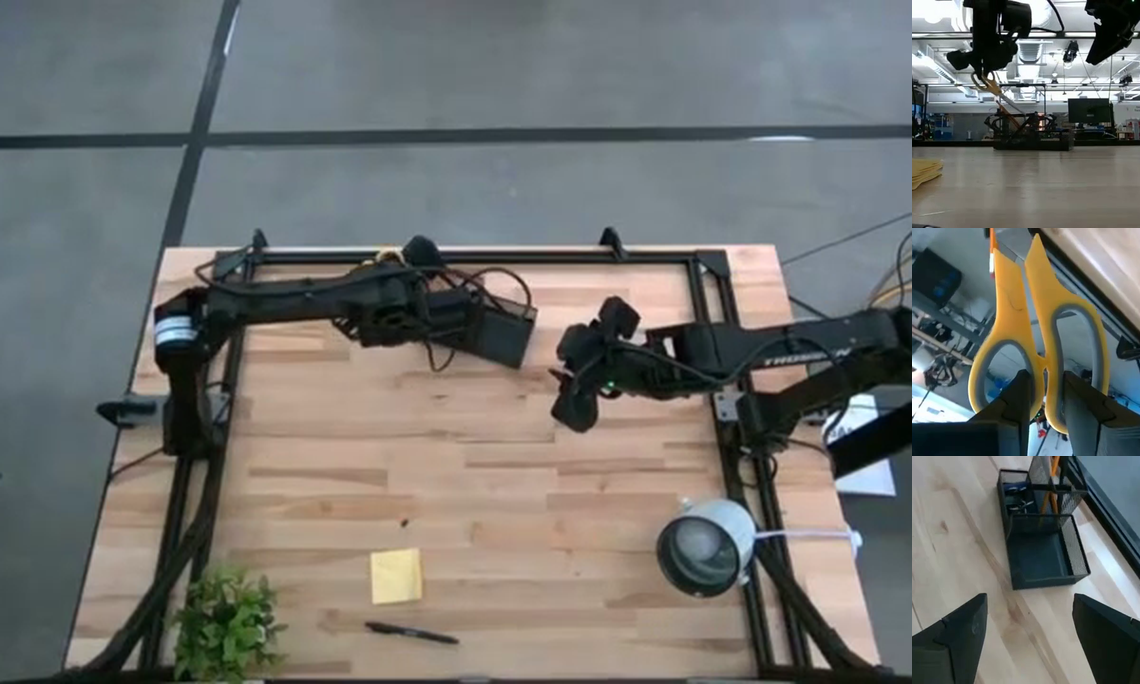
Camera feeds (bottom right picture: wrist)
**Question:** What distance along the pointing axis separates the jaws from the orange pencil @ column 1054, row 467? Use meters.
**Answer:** approximately 0.252 meters

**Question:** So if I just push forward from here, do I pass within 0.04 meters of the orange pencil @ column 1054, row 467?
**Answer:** no

